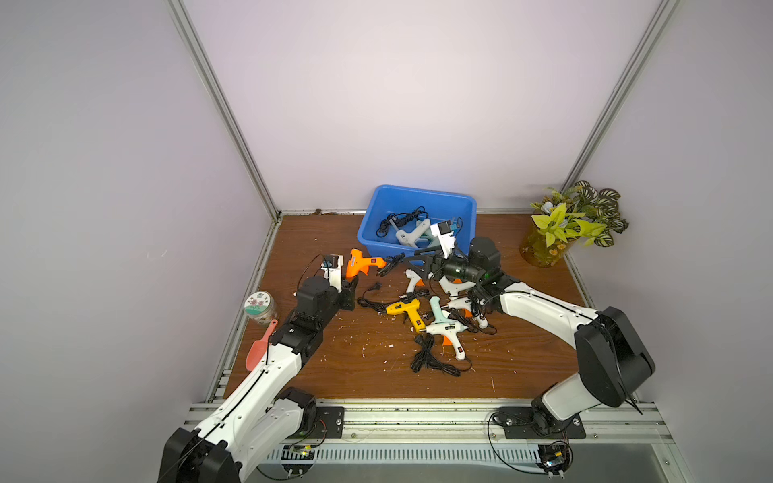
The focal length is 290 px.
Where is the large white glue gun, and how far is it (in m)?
(410, 238), 1.110 m
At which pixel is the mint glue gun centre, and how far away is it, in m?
(439, 316), 0.913 m
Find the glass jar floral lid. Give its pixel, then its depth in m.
(260, 306), 0.881 m
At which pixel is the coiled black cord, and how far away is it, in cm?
(426, 340), 87.0 cm
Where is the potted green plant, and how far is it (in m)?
(567, 218), 0.952 m
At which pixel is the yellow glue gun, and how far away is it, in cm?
(411, 306), 94.1 cm
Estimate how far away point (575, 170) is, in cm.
107.6
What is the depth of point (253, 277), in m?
1.110
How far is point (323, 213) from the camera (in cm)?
128.0
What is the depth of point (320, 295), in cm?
60.7
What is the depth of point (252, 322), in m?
0.908
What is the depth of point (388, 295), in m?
1.001
